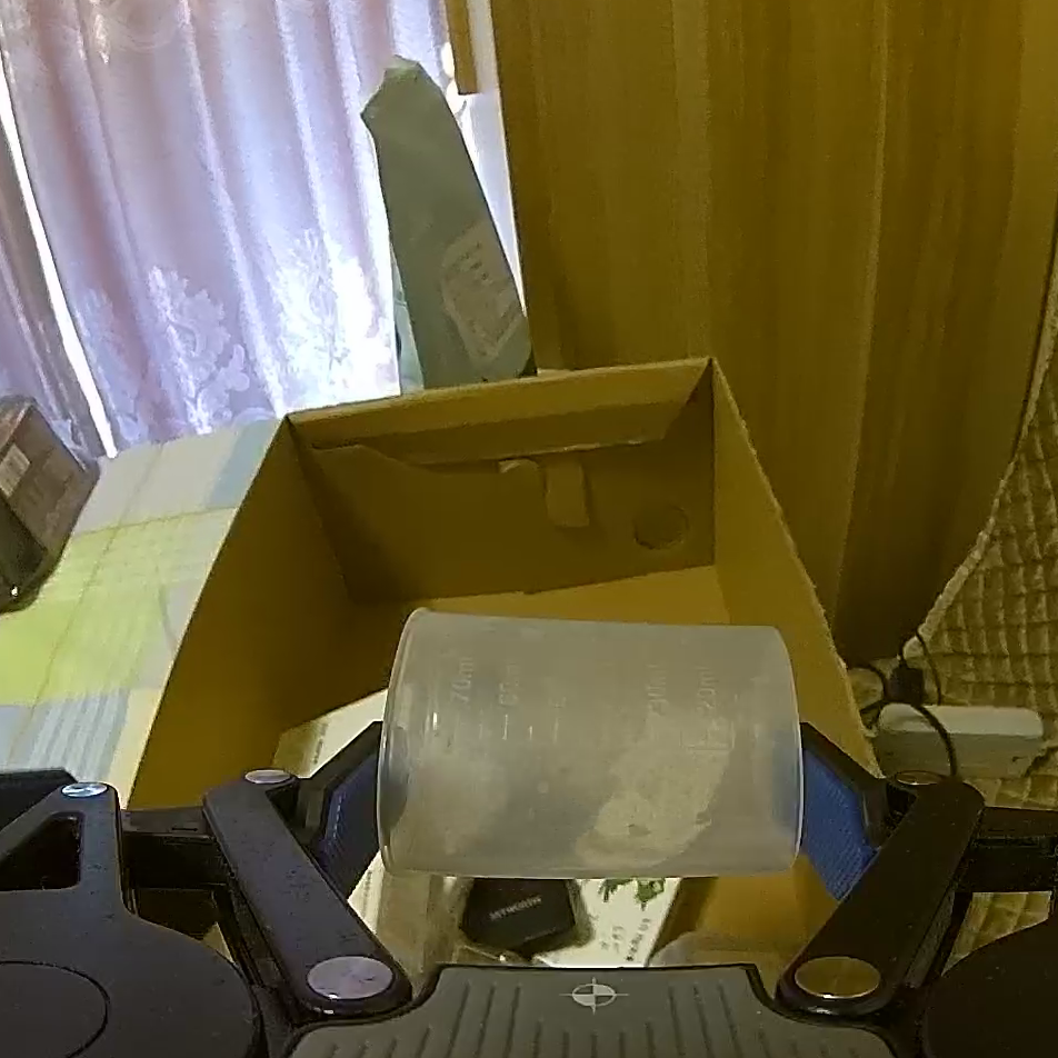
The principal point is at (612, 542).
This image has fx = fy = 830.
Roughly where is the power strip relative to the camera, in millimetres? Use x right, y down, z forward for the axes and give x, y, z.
314, 165, 649
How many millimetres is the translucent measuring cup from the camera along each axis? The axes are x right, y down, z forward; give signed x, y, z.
-1, 31, 120
